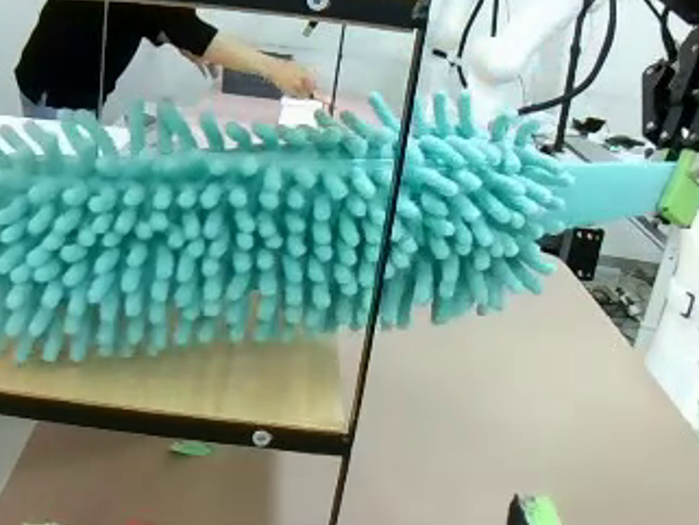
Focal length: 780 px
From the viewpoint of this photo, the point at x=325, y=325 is 32 centimetres away.
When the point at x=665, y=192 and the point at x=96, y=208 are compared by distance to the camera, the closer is the point at x=96, y=208.
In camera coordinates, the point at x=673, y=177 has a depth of 38 centimetres.
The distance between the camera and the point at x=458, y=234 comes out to 32 centimetres.
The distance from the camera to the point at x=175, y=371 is 35 centimetres.
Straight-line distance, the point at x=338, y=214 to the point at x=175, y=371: 11 centimetres.
